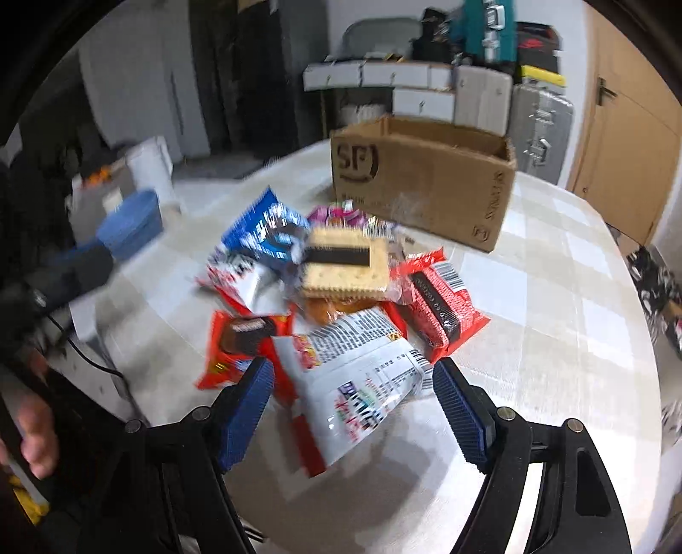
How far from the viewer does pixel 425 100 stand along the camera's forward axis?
1.150 metres

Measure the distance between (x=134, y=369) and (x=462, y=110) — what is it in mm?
1641

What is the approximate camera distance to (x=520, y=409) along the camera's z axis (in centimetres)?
14.4

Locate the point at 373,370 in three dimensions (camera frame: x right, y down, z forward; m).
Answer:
(0.011, 0.041, 0.135)

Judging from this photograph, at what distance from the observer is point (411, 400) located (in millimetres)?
160

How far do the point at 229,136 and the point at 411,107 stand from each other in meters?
1.910

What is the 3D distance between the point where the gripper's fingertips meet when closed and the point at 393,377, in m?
0.023

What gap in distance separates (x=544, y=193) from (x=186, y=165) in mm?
3500

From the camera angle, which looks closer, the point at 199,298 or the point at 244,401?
the point at 244,401

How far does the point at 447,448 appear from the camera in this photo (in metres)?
0.135

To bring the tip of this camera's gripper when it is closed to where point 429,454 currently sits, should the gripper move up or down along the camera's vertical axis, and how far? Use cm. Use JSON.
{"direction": "down", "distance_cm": 6.1}

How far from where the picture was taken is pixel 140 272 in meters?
0.268

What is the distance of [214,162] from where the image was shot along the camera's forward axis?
223.8cm

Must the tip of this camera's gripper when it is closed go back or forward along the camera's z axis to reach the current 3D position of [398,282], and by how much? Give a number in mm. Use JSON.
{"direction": "forward", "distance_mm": 56}

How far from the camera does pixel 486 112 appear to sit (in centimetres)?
102.5

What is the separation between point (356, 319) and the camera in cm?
15.9

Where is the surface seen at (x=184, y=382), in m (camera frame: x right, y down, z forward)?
(-0.137, 0.071, 0.171)

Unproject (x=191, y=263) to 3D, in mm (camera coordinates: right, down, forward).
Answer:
(-197, -38, 273)

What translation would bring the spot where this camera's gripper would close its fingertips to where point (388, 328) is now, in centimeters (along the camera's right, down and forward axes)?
(2.0, -1.6, 3.0)

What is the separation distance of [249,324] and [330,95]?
6.472 ft

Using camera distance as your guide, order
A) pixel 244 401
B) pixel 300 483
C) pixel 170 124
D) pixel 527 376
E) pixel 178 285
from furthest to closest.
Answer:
pixel 170 124, pixel 178 285, pixel 527 376, pixel 300 483, pixel 244 401

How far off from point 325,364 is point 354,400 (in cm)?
2.5

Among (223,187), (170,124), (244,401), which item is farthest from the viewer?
(170,124)

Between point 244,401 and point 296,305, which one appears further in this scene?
point 296,305

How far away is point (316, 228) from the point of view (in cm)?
19.6

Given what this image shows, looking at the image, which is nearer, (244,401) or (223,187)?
(244,401)

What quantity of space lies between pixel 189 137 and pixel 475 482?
3.694m
